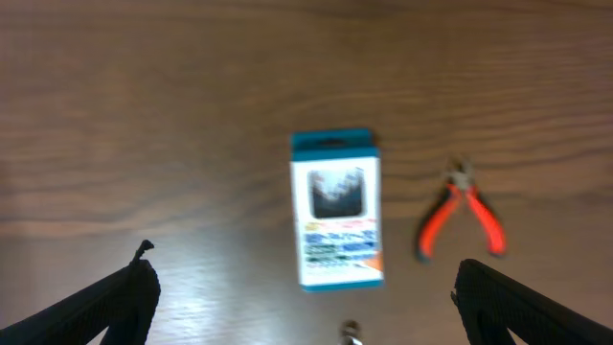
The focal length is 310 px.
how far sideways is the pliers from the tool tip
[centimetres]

15 to the right

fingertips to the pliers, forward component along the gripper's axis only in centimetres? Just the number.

20

